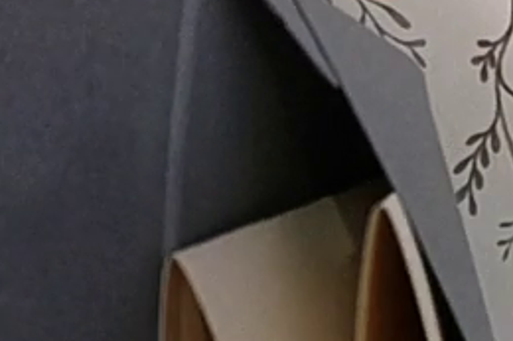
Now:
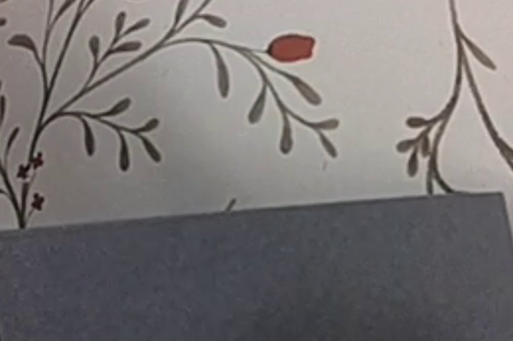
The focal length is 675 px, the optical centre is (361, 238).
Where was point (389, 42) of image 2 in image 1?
out of view
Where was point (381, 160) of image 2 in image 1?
[460, 70]
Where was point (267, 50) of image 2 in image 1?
out of view
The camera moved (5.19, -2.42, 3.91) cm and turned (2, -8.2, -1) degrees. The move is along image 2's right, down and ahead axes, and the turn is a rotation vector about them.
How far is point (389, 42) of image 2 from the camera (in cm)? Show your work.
Same point in image 1: out of view, so can't triangulate
Estimated depth ≈ 14.9 cm
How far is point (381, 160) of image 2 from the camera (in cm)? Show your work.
Same point in image 1: (460, 70)
Lens distortion: small
Without the rotation = (460, 70) rotated by (-2, 8.2, 1) degrees = (563, 93)
Parallax in x = 563 - 381 = 182 px
Pixels from centre = 563 - 361 = 202 px
Depth = (focal length * move right - pixels from centre * move ahead) / parallax = (675 * 5.19 - 202 * 3.91) / 182 = (3503.25 - 789.82) / 182 = 2713.43 / 182 = 14.9 cm
